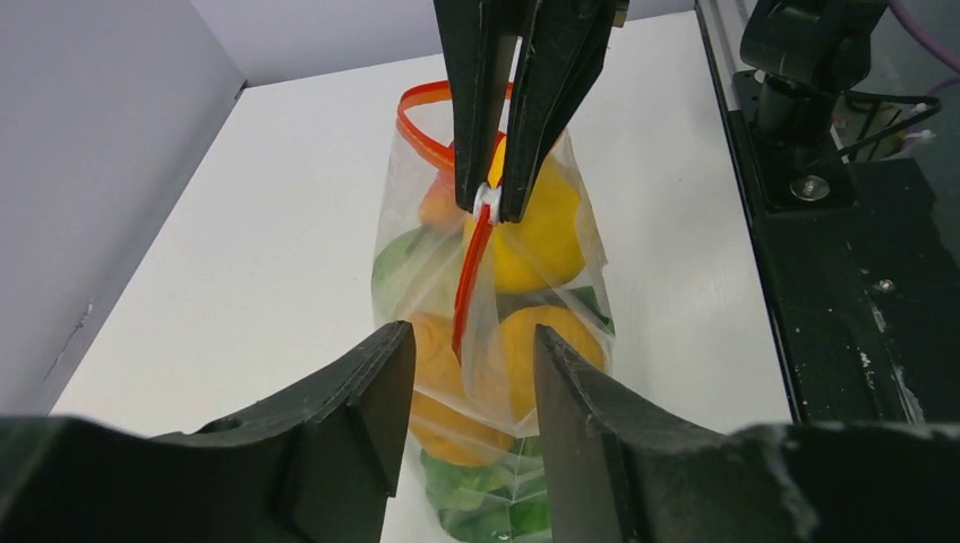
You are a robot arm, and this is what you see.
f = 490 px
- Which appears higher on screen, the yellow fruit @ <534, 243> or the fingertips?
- The yellow fruit @ <534, 243>.
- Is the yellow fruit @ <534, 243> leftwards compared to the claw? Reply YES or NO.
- NO.
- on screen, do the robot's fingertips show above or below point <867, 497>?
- Above.
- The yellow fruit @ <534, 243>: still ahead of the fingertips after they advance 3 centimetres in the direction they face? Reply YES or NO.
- YES.
